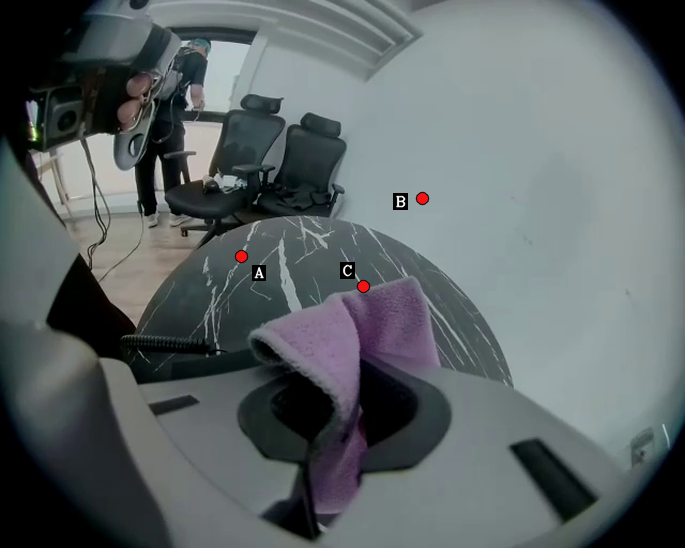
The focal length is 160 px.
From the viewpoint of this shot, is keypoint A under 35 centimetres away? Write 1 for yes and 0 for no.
1
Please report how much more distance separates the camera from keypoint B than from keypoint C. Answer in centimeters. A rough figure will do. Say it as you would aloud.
thirty-four centimetres
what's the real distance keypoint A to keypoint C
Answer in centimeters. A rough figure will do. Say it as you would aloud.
twenty-three centimetres
